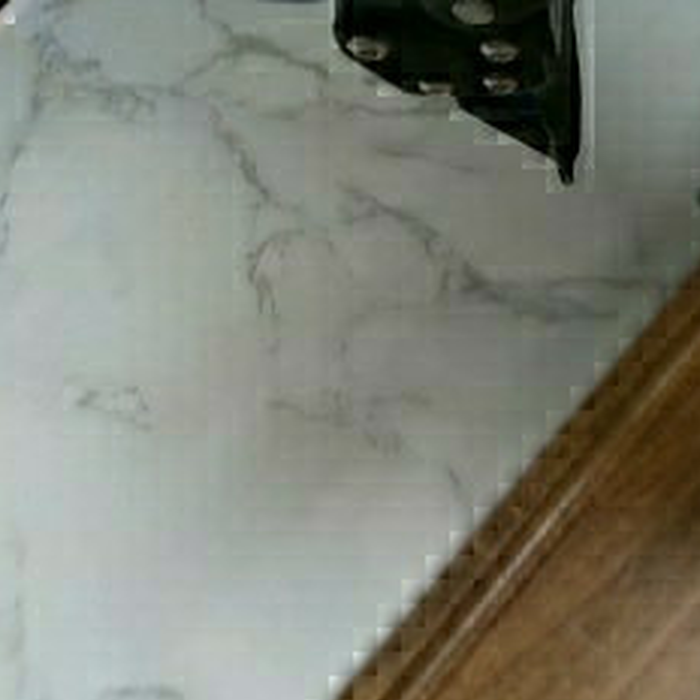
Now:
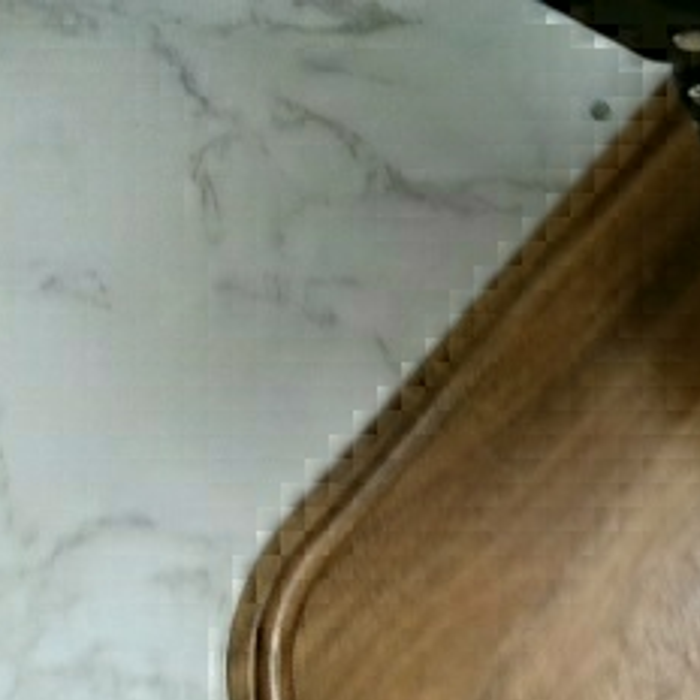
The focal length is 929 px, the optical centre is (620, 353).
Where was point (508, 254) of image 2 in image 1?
[603, 373]
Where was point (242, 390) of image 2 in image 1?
[291, 531]
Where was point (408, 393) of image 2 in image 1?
[481, 545]
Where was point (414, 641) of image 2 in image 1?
out of view
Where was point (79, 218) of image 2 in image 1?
[124, 326]
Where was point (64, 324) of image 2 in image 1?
[99, 448]
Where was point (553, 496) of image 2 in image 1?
[659, 685]
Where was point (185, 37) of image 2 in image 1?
[249, 121]
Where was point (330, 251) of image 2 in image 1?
[398, 365]
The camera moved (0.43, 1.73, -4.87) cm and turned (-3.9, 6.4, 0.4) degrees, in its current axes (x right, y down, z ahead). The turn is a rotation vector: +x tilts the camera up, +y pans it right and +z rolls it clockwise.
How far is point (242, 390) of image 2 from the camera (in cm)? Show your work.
In image 1: (291, 531)
Lens distortion: small
Without the rotation = (291, 531) rotated by (3.9, -6.4, -0.4) degrees = (174, 476)
Shift in y = 476 - 390 = 86 px
Pixels from centre = 476 - 353 = 123 px
Depth = (focal length * move down - pixels from centre * move ahead) / shift = (929 * 1.73 - 123 * (-4.87)) / 86 = (1607.17 - (-599.01)) / 86 = 2206.18 / 86 = 25.7 cm
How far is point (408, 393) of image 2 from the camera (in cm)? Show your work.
In image 1: (481, 545)
Lens distortion: small
Without the rotation = (481, 545) rotated by (3.9, -6.4, -0.4) degrees = (376, 485)
Shift in y = 485 - 393 = 92 px
Pixels from centre = 485 - 353 = 132 px
Depth = (focal length * move down - pixels from centre * move ahead) / shift = (929 * 1.73 - 132 * (-4.87)) / 92 = (1607.17 - (-642.84)) / 92 = 2250.01 / 92 = 24.5 cm
